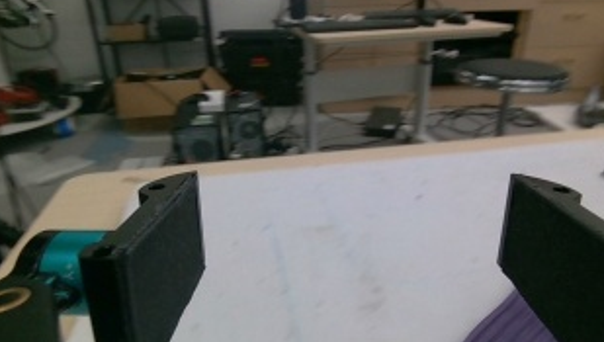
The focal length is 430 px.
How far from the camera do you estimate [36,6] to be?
2440 mm

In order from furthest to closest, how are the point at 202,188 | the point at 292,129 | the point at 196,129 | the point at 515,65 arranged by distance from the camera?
the point at 292,129 → the point at 196,129 → the point at 515,65 → the point at 202,188

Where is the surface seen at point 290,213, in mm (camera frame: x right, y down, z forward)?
(-10, 39, 386)

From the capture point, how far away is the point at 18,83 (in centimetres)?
279.1

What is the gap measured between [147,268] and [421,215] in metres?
0.331

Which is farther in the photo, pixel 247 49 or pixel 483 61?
pixel 247 49

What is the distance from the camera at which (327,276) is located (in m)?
0.304

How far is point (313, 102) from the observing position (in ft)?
6.325

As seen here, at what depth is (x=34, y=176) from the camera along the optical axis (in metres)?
2.007

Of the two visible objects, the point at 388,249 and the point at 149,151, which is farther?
the point at 149,151

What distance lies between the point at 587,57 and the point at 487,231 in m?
3.064

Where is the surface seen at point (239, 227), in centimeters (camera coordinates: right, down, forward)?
(-5.4, 4.9, 36.9)

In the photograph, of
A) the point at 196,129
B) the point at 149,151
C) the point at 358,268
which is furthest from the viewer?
the point at 149,151

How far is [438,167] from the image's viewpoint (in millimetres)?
468

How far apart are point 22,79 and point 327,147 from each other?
2.072 m

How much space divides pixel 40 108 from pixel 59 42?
756 millimetres

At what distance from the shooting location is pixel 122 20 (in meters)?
3.016

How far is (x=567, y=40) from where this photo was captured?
2685 millimetres

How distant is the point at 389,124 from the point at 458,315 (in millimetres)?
2223

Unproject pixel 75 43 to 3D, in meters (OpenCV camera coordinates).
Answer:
(-1.553, -0.871, 2.943)

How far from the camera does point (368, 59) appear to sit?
2.546 m

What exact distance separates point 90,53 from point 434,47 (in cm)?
232.7

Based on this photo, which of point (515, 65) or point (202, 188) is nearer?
point (202, 188)
